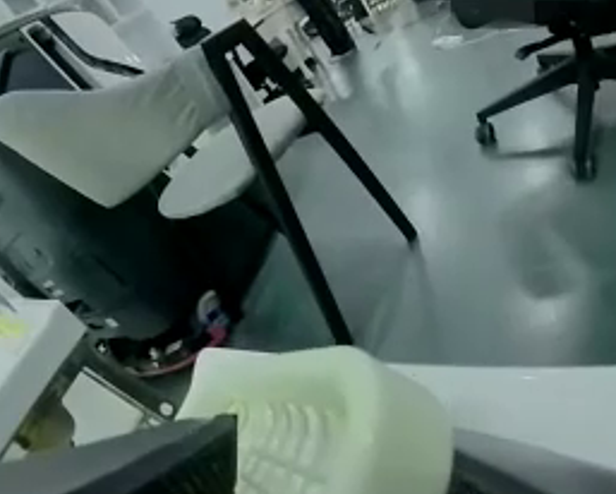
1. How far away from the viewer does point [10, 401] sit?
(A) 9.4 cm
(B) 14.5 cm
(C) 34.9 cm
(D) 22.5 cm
(C) 34.9 cm
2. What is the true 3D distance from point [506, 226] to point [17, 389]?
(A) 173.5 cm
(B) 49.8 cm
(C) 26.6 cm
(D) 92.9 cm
(D) 92.9 cm
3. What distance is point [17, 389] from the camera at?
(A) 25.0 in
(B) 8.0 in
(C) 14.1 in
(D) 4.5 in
(C) 14.1 in
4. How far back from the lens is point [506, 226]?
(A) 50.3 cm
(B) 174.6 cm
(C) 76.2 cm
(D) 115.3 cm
(C) 76.2 cm
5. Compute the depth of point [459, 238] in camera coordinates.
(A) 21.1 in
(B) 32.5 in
(B) 32.5 in
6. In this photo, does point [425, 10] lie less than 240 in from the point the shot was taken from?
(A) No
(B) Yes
(B) Yes
